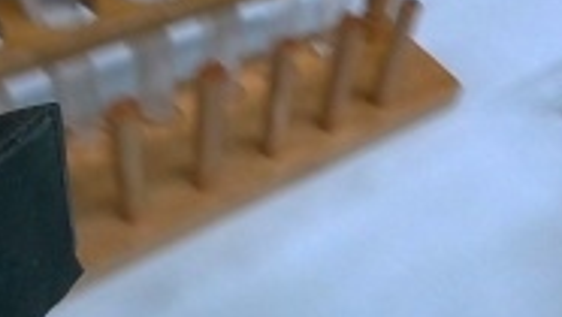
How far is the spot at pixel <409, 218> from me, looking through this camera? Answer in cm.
27.6 cm.
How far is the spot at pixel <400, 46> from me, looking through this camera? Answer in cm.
26.7 cm.
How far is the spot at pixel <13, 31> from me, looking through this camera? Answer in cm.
20.3 cm.
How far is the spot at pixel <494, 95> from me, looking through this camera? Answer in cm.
33.1 cm.
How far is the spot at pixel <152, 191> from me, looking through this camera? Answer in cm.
25.6 cm.
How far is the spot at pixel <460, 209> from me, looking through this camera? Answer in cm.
28.1 cm.
